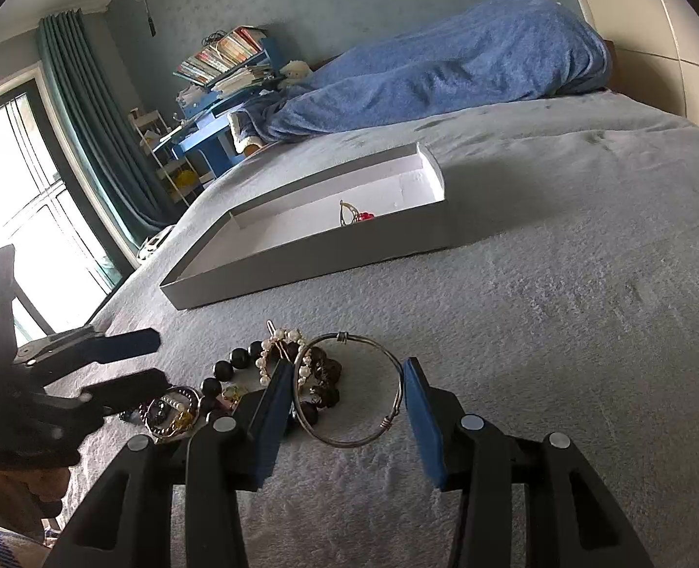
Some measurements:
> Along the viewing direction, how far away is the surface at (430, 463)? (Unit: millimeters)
70 millimeters
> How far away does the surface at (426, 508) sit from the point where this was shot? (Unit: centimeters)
8.6 centimeters
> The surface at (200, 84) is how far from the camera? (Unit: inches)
56.3 inches
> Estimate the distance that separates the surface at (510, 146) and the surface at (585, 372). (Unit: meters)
0.358 meters
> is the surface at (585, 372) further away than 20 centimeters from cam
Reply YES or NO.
NO
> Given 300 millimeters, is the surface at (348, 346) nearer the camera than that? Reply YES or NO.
YES
